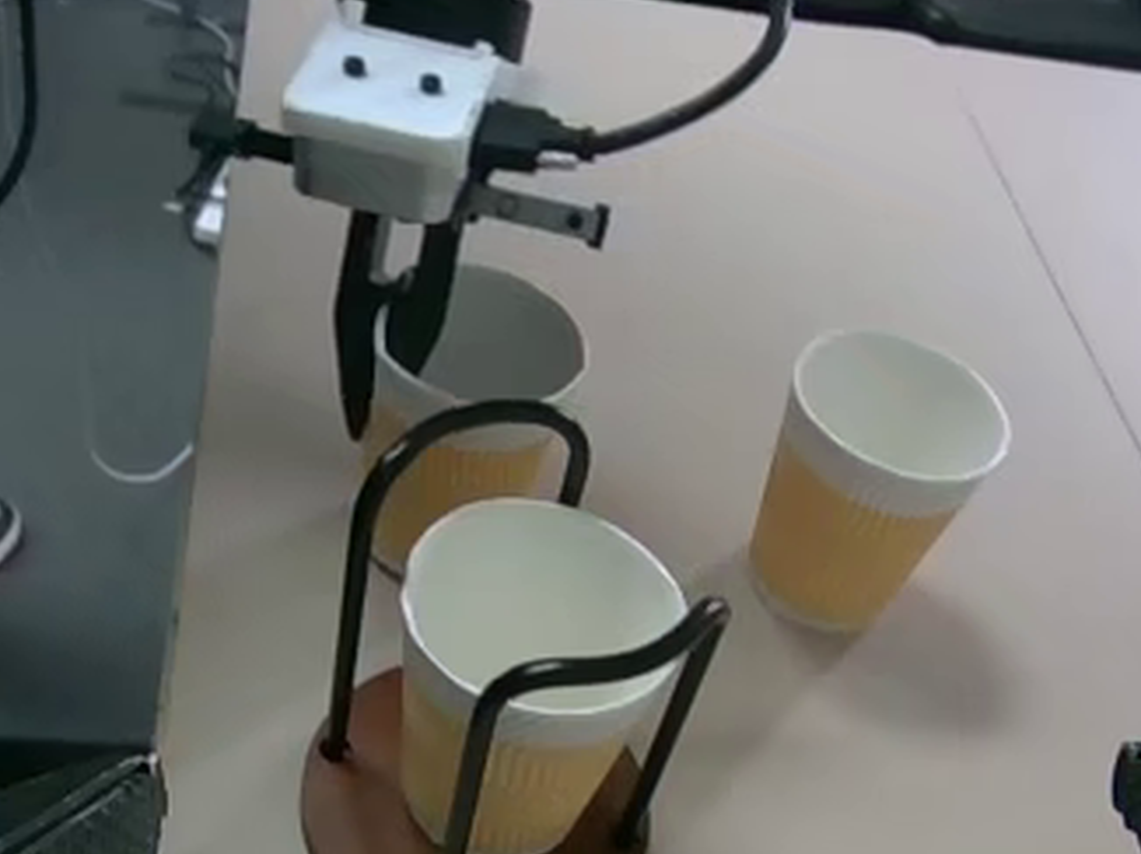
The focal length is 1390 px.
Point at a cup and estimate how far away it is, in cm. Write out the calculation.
Location: (897, 432)
Edges: (844, 631), (917, 343)
Size in pixels = √((917 − 844)² + (631 − 343)²) = 297 px
Real size ≈ 10.0 cm
Depth = focal length × real size ÷ size in pixels = 1390 × 10.0 ÷ 297 = 46.8 cm
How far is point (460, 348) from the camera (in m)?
0.47
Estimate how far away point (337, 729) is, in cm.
39.6
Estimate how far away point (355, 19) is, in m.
0.39
